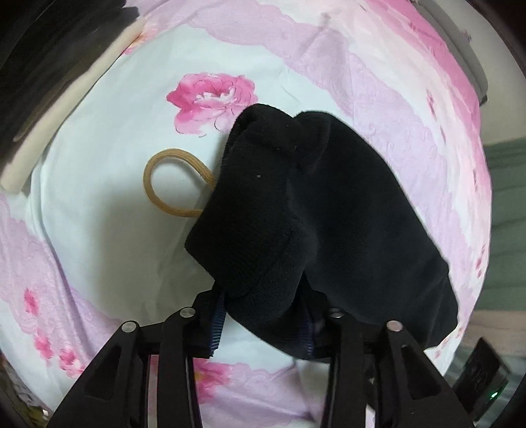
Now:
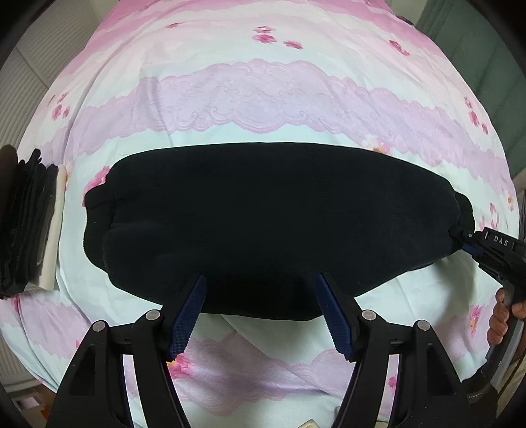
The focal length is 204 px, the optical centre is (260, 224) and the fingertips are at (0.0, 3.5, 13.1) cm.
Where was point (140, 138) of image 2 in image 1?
[317, 94]
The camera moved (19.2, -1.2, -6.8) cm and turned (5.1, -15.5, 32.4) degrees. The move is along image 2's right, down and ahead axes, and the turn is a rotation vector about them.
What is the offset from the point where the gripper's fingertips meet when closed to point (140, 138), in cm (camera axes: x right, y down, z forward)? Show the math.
Same point in image 1: (317, 94)
Lens distortion: too large to triangulate
Depth by eye ≈ 23.0 cm
Right of the camera ≈ -16.9 cm
Down from the camera ≈ -12.1 cm
Offset = (right, down, depth) - fingertips = (-16.9, -12.1, 23.0) - (0.0, 3.5, 13.1) = (-16.9, -15.6, 9.9) cm
Between the fingers? no
